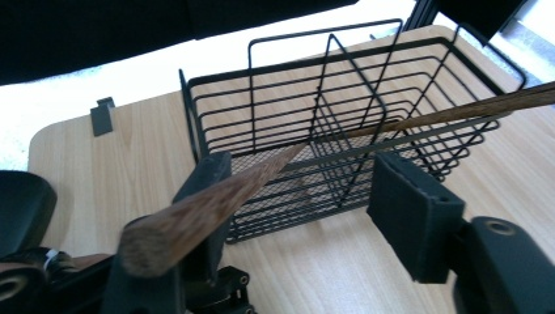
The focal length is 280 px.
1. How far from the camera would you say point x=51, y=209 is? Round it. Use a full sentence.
As far as I can tell, point x=51, y=209 is 11 in from the camera.
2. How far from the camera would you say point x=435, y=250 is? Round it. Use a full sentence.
As far as I can tell, point x=435, y=250 is 3 in from the camera.
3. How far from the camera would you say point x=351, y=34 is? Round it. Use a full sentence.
As far as I can tell, point x=351, y=34 is 55 in from the camera.
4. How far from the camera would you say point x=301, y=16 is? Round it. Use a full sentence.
As far as I can tell, point x=301, y=16 is 49 in from the camera.
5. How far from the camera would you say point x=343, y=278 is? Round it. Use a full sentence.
As far as I can tell, point x=343, y=278 is 9 in from the camera.
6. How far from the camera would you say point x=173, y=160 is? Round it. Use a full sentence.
As far as I can tell, point x=173, y=160 is 12 in from the camera.
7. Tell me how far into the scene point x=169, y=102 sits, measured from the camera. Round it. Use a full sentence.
From where the picture was taken, point x=169, y=102 is about 14 in away.
